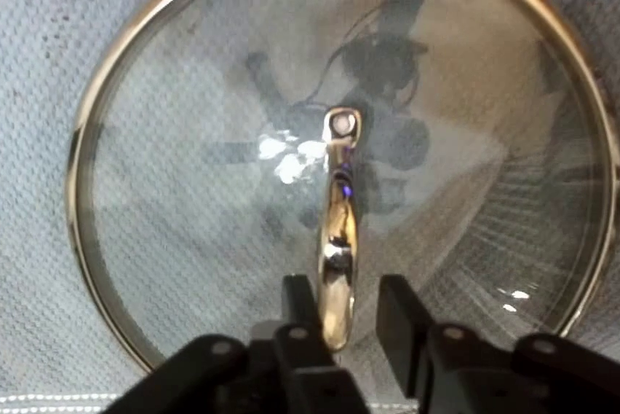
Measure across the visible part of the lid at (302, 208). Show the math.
Real size ≈ 24.9 cm
Edges: (69, 208), (615, 208)
Size in pixels = 615 − 69 = 546 px
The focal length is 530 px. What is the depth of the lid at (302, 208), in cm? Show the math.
Distance from the camera = focal length × real size / size in pixels = 530 × 24.9 / 546 = 24.2 cm
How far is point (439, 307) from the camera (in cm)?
26.8
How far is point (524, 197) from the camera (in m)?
0.24
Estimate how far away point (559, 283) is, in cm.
25.6
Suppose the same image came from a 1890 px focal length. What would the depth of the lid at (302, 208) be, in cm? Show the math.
Distance from the camera = focal length × real size / size in pixels = 1890 × 24.9 / 546 = 86.2 cm
